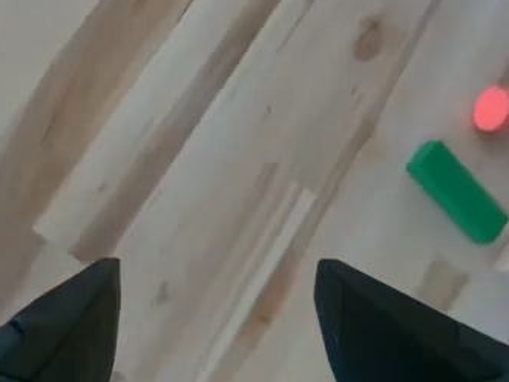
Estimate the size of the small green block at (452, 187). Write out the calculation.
Real size ≈ 8.0 cm
Edges: (417, 149), (498, 235)
Apparent size = √((498 - 417)² + (235 - 149)²) = 118 px
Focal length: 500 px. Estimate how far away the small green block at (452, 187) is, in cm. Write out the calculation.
Depth = focal length · real size / apparent size = 500 · 8.0 / 118 = 33.9 cm
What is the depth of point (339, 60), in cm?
32.6
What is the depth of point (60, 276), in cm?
27.5
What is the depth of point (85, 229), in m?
0.280
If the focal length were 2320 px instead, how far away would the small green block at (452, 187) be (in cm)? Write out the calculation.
Depth = focal length · real size / apparent size = 2320 · 8.0 / 118 = 157.3 cm
